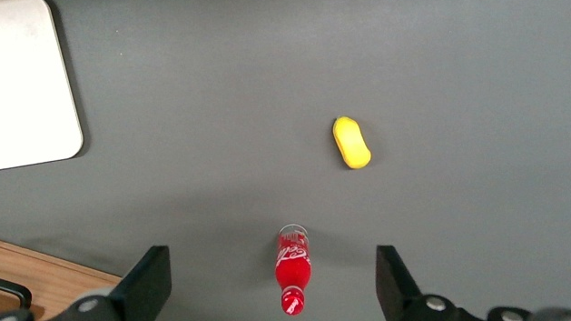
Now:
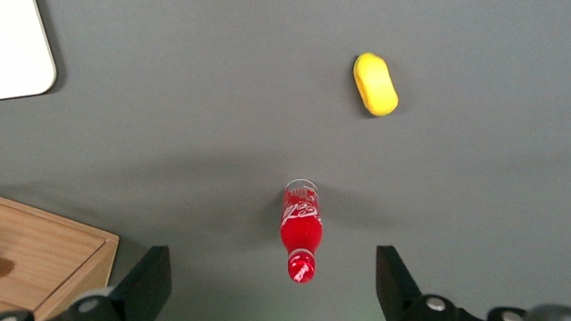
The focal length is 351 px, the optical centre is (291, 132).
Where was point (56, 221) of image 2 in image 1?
[77, 269]
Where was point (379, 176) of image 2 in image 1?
[360, 220]
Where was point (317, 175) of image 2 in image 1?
[306, 221]
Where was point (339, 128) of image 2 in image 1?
[323, 179]
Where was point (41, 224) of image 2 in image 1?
[64, 272]
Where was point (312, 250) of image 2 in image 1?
[302, 287]
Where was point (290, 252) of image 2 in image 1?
[283, 289]
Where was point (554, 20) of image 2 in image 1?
[495, 85]
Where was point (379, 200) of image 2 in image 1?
[362, 241]
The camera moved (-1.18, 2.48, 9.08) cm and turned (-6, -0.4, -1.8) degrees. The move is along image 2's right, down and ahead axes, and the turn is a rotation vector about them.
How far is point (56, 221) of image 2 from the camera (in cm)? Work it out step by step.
Same point in image 1: (77, 269)
Lens distortion: small
Corrected for the turn = (77, 269) rotated by (6, 0.4, 1.8) degrees = (84, 221)
Shift in x = 84 - 56 = 28 px
Pixels from centre = 84 - 291 = -207 px
Depth = (focal length * move right - pixels from centre * move ahead) / shift = (351 * (-1.18) - (-207) * 9.08) / 28 = (-414.18 - (-1879.56)) / 28 = 1465.38 / 28 = 52.3 cm
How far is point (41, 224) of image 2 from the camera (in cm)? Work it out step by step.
Same point in image 1: (64, 272)
Lens distortion: small
Corrected for the turn = (64, 272) rotated by (6, 0.4, 1.8) degrees = (72, 224)
Shift in x = 72 - 41 = 31 px
Pixels from centre = 72 - 291 = -219 px
Depth = (focal length * move right - pixels from centre * move ahead) / shift = (351 * (-1.18) - (-219) * 9.08) / 31 = (-414.18 - (-1988.52)) / 31 = 1574.34 / 31 = 50.8 cm
